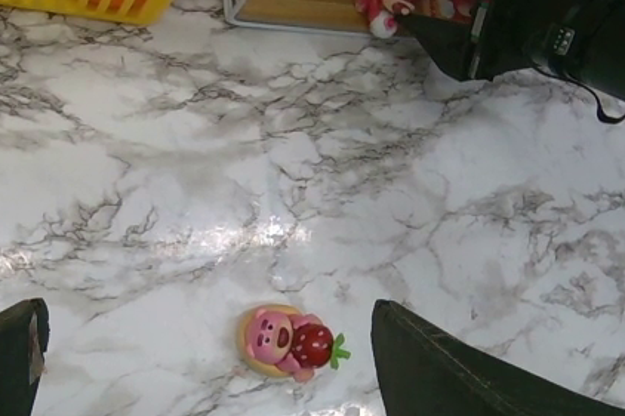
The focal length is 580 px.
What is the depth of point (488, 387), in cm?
8.7
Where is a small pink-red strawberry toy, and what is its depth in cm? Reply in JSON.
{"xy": [282, 341], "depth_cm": 40.0}
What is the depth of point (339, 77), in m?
0.494
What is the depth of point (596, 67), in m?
0.360
